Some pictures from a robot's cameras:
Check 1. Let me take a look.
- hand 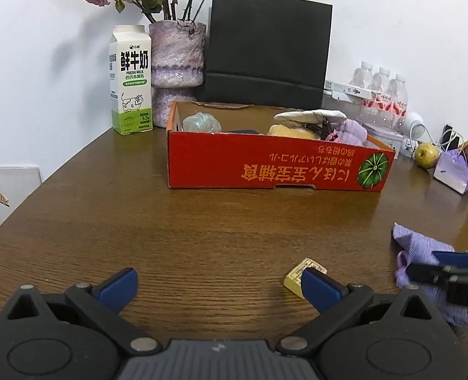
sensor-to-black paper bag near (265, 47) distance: 467 millimetres
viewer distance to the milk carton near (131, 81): 441 millimetres
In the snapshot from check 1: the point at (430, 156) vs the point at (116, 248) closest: the point at (116, 248)
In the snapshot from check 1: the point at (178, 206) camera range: 268 millimetres
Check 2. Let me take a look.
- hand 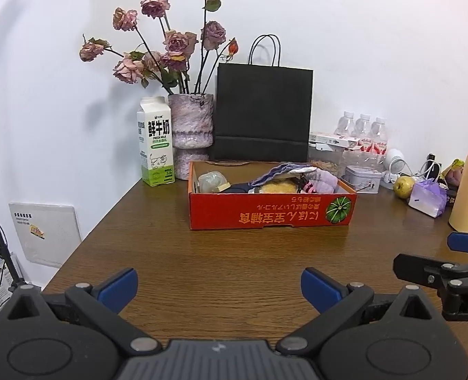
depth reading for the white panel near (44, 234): 893 millimetres
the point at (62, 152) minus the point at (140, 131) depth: 160 millimetres
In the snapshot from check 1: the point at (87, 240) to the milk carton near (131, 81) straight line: 358 millimetres
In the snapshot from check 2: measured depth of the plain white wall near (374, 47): 659 millimetres
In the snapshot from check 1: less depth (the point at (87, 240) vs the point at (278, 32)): the point at (87, 240)
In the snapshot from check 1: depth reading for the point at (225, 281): 183 millimetres
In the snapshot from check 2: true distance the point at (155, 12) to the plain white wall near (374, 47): 679 millimetres
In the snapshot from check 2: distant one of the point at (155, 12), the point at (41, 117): the point at (41, 117)
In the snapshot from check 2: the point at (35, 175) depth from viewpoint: 811 millimetres
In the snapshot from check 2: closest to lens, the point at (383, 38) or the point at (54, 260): the point at (383, 38)
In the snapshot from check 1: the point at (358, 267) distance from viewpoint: 208 millimetres
